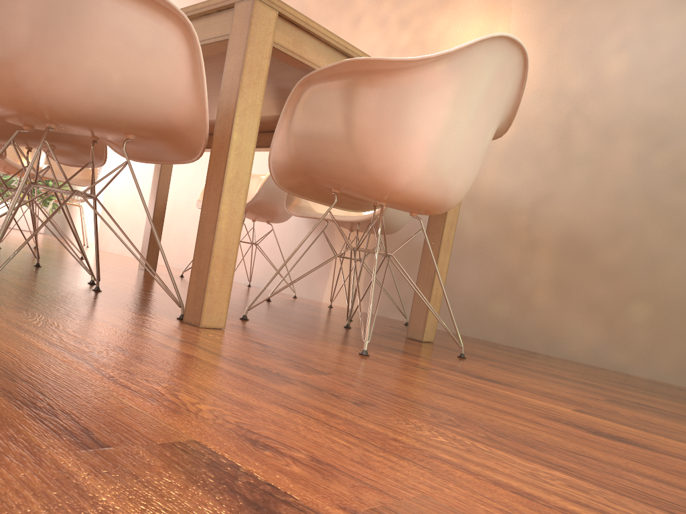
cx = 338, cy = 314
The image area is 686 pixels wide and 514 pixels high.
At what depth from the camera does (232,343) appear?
1274 millimetres

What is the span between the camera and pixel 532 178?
271 cm

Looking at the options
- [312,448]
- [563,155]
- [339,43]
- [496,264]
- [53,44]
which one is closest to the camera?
[312,448]

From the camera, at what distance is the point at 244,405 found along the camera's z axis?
0.76 m

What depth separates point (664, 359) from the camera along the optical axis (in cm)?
229

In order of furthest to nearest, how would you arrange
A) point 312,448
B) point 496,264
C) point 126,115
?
point 496,264, point 126,115, point 312,448

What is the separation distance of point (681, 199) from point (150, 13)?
202cm

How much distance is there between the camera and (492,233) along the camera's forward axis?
283 centimetres

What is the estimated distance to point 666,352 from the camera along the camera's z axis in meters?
2.29

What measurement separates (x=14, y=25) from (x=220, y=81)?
0.97 m

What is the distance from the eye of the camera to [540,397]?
1.31 meters

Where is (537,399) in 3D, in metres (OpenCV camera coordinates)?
(0.43, 0.18, 1.27)

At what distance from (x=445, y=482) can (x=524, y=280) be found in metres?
2.25

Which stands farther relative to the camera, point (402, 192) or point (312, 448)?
point (402, 192)

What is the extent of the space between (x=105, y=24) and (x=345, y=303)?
232cm

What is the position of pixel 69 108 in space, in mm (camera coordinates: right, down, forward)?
(-592, -453, 1301)

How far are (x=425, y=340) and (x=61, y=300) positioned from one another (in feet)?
3.98

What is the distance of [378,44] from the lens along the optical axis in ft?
11.1

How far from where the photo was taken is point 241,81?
4.55 feet

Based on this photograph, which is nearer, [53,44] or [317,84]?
[53,44]

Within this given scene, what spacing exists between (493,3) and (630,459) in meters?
2.71

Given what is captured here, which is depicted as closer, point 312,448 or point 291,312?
point 312,448

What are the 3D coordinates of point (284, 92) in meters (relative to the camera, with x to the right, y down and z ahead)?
(-0.19, -0.79, 2.09)
